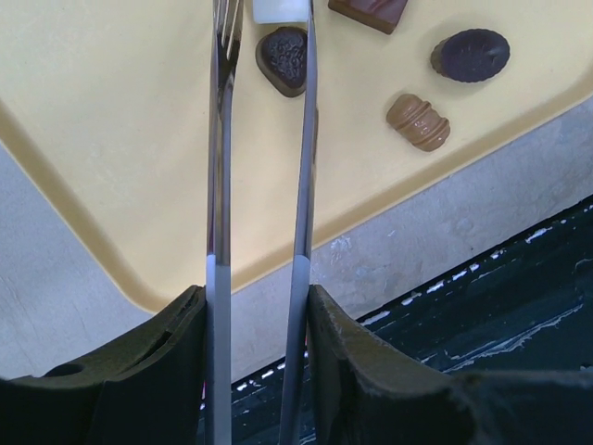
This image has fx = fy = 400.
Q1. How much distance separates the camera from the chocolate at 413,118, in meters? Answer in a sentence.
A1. The chocolate at 413,118 appears at a camera distance of 0.205 m.

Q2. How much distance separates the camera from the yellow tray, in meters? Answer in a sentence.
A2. The yellow tray appears at a camera distance of 0.206 m.

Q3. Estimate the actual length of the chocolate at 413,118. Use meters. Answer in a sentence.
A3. Lengthwise, the chocolate at 413,118 comes in at around 0.033 m.

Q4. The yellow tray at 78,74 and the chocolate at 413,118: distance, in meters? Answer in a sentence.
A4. The actual distance between the yellow tray at 78,74 and the chocolate at 413,118 is close to 0.176 m.

